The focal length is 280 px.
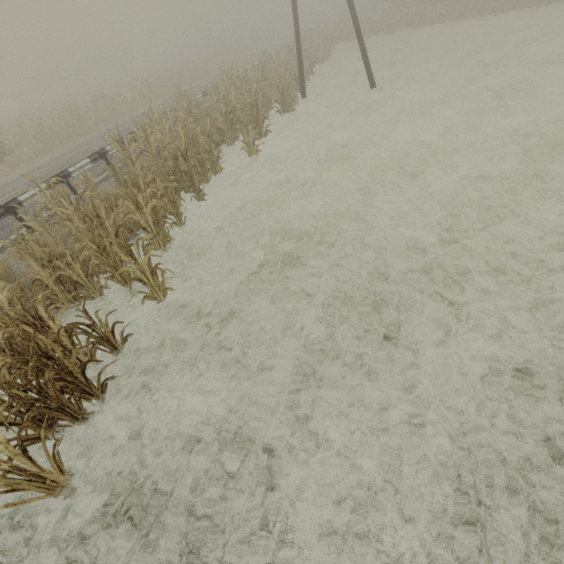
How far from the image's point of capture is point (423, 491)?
2.98 m

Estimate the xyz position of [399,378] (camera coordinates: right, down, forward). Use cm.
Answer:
(162, 133, 389)

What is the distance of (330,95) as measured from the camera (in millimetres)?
17281

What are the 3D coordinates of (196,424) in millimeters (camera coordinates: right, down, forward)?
(-1193, 1976, 3916)

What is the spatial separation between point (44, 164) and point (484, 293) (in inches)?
757

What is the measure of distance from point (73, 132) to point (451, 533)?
2693 centimetres

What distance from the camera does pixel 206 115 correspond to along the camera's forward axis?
37.2 ft

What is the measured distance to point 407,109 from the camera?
1231 centimetres

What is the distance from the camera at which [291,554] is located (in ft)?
9.20

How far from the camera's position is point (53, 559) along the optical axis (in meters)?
3.10

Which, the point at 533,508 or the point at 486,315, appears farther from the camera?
the point at 486,315

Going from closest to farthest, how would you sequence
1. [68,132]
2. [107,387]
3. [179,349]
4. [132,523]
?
[132,523], [107,387], [179,349], [68,132]

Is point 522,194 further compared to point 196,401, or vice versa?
point 522,194

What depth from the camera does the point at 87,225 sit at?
5.91m

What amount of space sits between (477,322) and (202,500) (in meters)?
4.48

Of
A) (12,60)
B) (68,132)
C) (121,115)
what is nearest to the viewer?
(68,132)

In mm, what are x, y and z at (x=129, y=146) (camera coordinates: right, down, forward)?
(-4603, -4096, 8539)

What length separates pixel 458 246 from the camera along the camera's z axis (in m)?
5.59

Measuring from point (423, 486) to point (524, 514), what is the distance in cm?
89

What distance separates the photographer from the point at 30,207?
973cm

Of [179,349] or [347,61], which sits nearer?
[179,349]

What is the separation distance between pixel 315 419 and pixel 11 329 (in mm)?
4283
